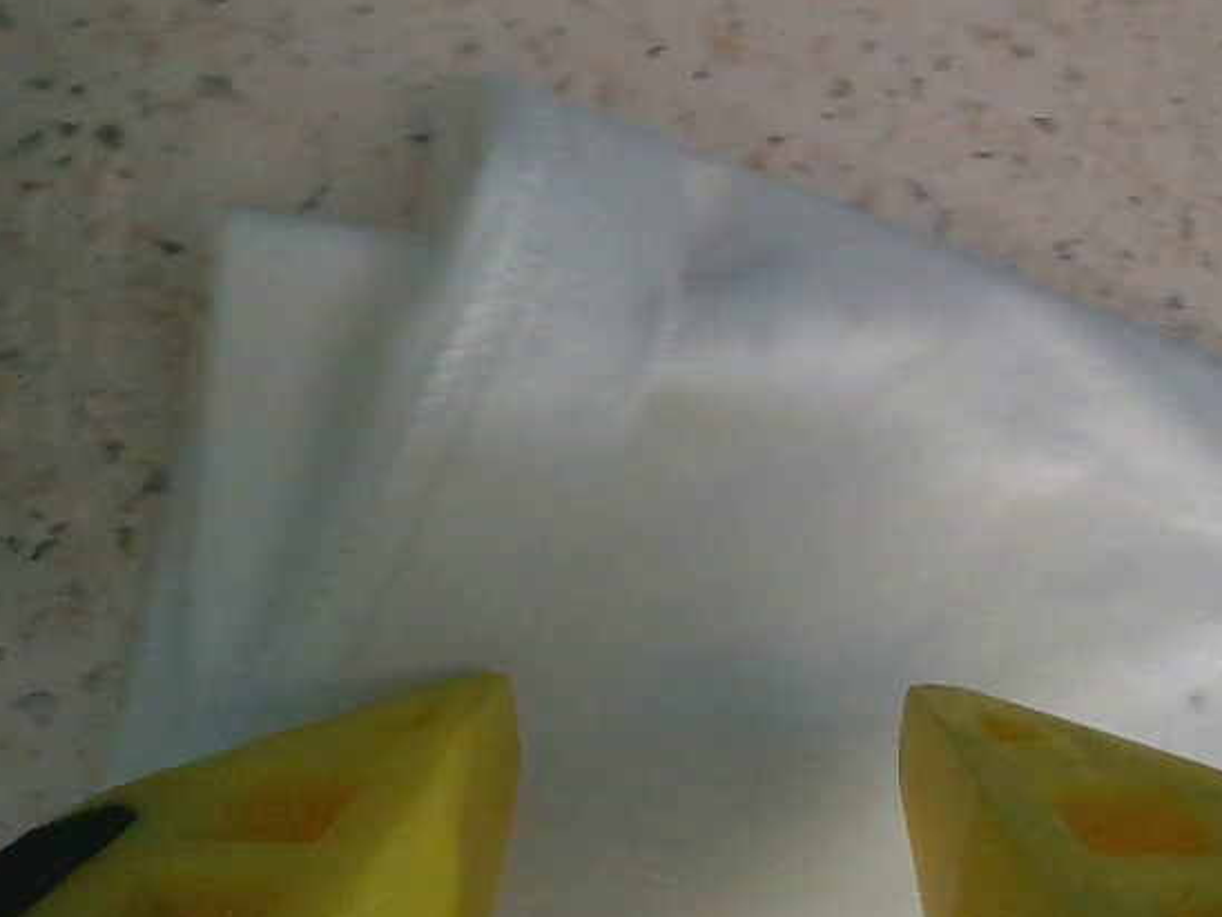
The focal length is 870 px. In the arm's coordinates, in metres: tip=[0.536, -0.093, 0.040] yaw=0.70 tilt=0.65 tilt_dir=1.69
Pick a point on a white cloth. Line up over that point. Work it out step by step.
White cloth: at (830, 545)
Where the gripper would land: (644, 680)
Error right in the picture ≈ 0.027 m
Error up in the picture ≈ 0.017 m
Picture right, in the arm's axes = (cos(yaw), sin(yaw)) = (cos(0.70), sin(0.70)) = (0.765, 0.644)
Picture up, in the arm's axes = (-sin(yaw), cos(yaw)) = (-0.644, 0.765)
Move = error right × picture right + error up × picture up = 0.027 × (0.765, 0.644) + 0.017 × (-0.644, 0.765) = (0.010, 0.030) m
Target = tip + move = (0.536, -0.093) + (0.010, 0.030) = (0.546, -0.063) m
Length of the move = √(0.010² + 0.030²) = 0.032 m
Lined up to begin with (within 0.02 m)? 0.032 ≥ 0.02, so no
